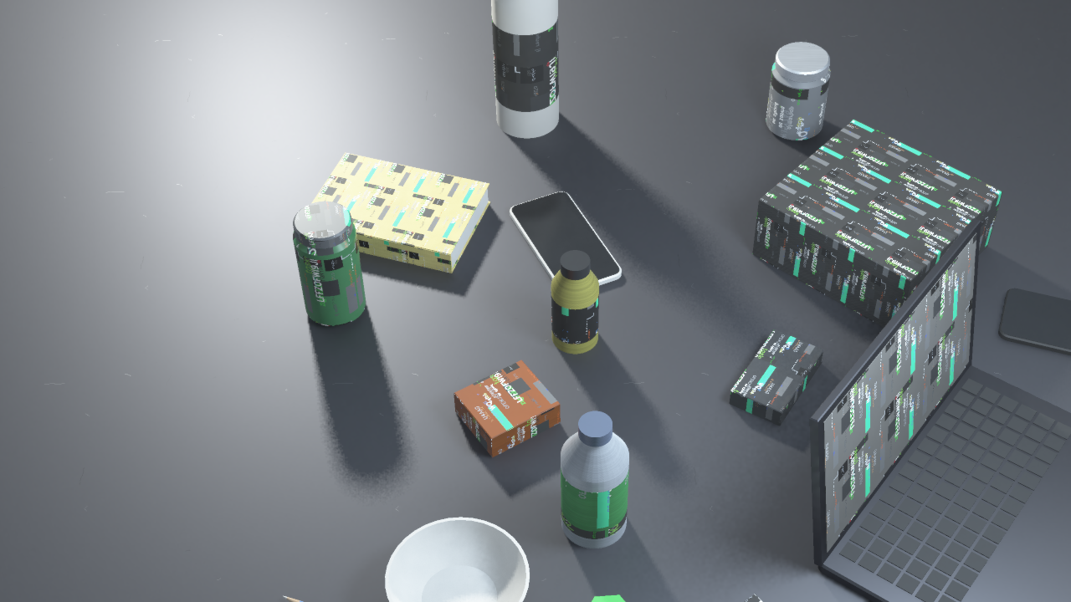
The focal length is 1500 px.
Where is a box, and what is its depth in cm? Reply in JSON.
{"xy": [869, 219], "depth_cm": 157.5}
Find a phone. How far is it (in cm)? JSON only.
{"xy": [561, 233], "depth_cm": 167.6}
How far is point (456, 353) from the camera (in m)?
1.563
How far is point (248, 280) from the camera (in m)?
1.644
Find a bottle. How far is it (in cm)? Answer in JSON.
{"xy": [594, 483], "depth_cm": 131.9}
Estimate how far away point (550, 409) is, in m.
1.471
